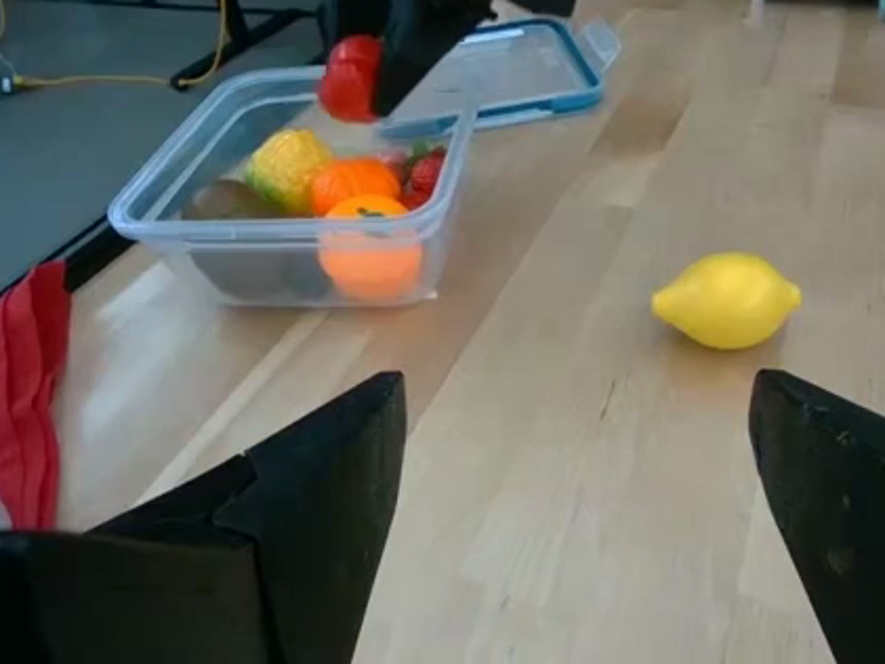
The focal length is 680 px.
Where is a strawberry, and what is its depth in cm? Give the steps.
Position in the image: (352, 78)
Opposite edges: (344, 120), (353, 37)
Size in pixels = √((353 - 344)² + (120 - 37)²) = 83 px
Actual size ≈ 4.3 cm
Distance = focal length × actual size / size in pixels = 680 × 4.3 / 83 = 35.2 cm
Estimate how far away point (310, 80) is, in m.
0.442
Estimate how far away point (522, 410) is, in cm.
29.4
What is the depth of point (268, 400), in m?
0.313
